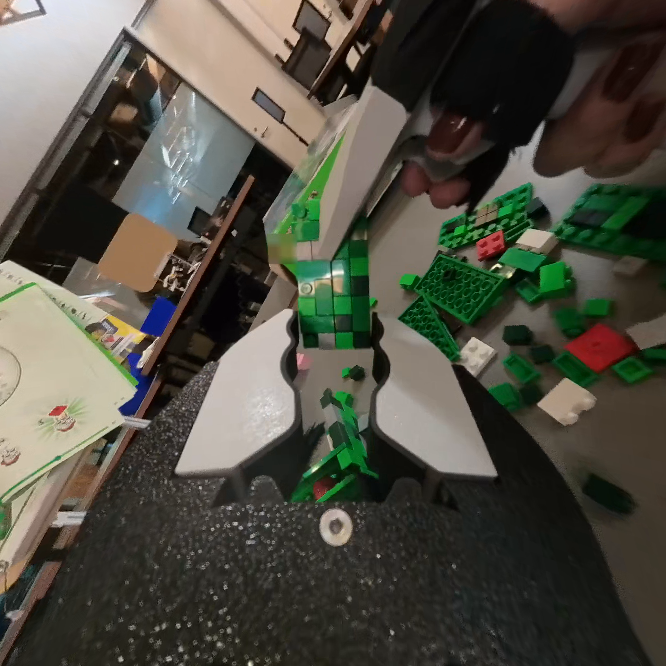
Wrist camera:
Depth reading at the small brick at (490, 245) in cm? 18
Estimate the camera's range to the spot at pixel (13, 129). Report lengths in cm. 256
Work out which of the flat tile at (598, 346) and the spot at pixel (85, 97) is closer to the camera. flat tile at (598, 346)
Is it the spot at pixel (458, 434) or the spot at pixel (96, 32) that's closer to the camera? spot at pixel (458, 434)
